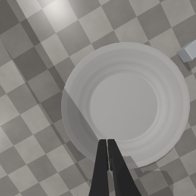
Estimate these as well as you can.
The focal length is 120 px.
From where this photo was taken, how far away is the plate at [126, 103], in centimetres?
around 20.3 centimetres
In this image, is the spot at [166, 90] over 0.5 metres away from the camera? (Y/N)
N
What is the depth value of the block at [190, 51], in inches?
around 6.9 inches
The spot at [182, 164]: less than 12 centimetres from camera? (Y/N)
N
